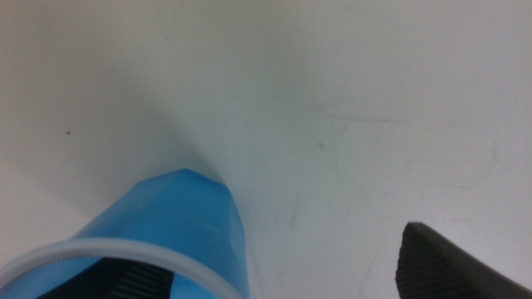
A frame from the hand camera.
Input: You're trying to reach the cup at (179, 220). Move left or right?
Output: The cup at (179, 220) is positioned to the gripper's left.
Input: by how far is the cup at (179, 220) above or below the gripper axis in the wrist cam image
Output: Looking through the wrist camera, the vertical separation between the gripper's forward line and the cup at (179, 220) is 0.4cm up.
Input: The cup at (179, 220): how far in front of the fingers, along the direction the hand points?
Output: In the gripper's forward direction, the gap from the tips to the cup at (179, 220) measures 1.0cm.
